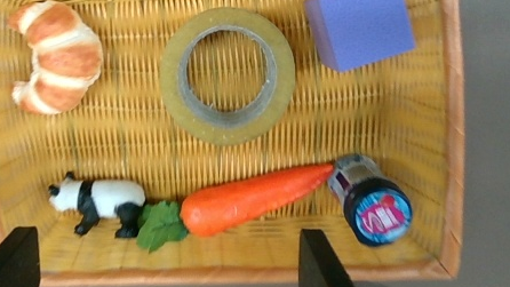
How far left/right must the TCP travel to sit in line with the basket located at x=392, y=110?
right by 18.6 cm
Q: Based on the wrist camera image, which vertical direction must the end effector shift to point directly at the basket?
up
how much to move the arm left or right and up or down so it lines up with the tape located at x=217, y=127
right by 2.7 cm, up by 1.1 cm
